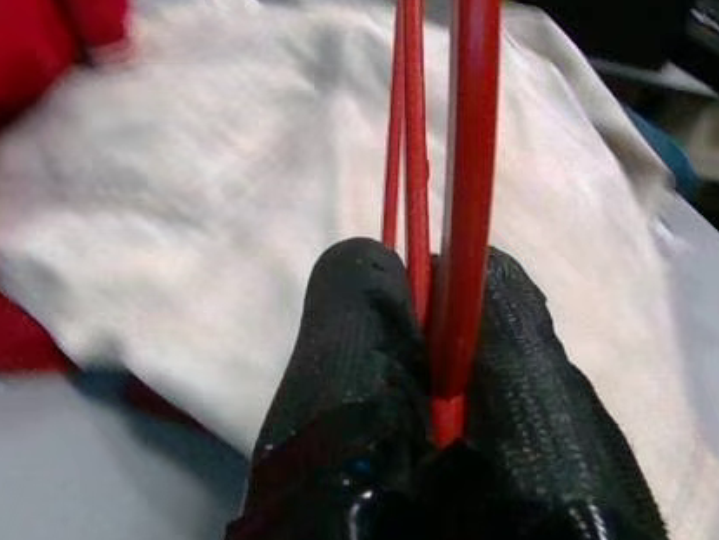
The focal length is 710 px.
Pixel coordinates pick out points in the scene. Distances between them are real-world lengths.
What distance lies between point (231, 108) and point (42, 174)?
82 mm

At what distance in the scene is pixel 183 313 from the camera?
242 millimetres

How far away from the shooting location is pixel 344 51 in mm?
324

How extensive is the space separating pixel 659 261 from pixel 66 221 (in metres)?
0.254

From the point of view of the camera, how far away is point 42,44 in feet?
0.951

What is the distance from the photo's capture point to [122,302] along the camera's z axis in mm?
250

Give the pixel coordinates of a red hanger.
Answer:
(469, 72)

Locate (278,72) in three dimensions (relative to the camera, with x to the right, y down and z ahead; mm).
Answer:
(-36, -89, 316)

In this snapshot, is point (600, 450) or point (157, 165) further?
point (157, 165)

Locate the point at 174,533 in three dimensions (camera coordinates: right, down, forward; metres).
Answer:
(-0.062, 0.089, 0.247)

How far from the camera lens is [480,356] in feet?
0.217

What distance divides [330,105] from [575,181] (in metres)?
0.112

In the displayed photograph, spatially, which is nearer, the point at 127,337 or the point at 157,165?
the point at 127,337

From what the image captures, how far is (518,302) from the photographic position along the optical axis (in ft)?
0.236

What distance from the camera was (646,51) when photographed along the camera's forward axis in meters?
0.939

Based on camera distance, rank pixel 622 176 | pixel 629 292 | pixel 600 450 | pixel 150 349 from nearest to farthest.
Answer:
1. pixel 600 450
2. pixel 150 349
3. pixel 629 292
4. pixel 622 176

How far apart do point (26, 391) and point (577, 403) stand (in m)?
0.260

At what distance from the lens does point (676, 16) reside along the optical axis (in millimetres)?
915
